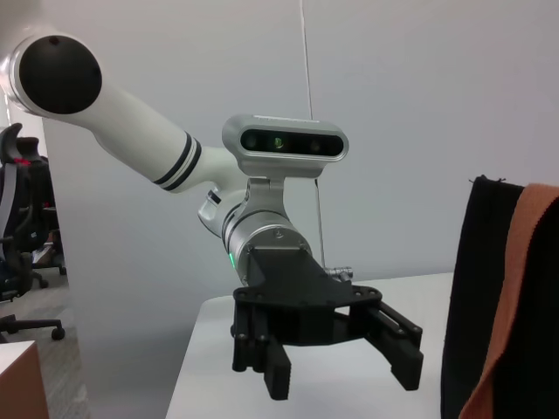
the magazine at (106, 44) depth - can't see any magazine
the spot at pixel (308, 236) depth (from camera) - 0.832 metres
